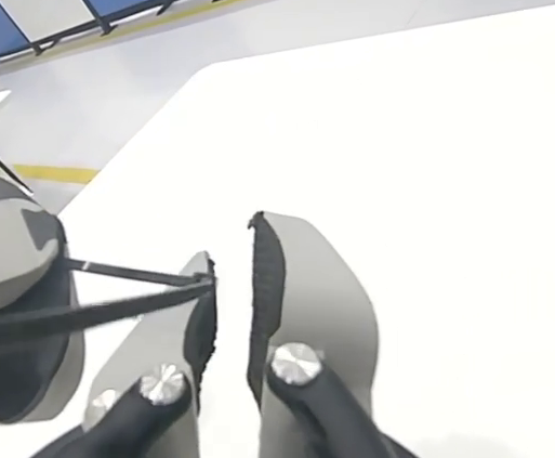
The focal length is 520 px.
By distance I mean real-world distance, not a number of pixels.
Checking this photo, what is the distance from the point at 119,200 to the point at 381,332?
1.140 feet

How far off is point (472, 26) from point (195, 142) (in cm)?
28.0

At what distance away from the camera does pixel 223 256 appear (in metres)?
0.380

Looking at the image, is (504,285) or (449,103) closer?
(504,285)

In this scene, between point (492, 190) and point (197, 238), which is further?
point (197, 238)

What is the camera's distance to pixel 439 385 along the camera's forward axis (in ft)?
0.792

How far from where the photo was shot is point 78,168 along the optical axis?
2.171m

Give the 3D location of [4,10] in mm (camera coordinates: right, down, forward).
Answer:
(-2304, -1845, 4080)

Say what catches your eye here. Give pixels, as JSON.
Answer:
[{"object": "zip tie", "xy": [133, 278]}]

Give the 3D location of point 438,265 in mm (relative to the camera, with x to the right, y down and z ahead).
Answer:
(93, 22, 289)

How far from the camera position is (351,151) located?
0.400 meters

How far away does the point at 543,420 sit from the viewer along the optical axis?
21.3 centimetres

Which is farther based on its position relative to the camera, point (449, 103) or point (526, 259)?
point (449, 103)

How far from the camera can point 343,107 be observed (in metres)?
0.447

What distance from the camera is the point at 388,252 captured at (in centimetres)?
31.2

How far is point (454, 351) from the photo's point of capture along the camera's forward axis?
0.820ft

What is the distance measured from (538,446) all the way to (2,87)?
4562mm

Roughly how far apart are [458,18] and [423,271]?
5.215 ft
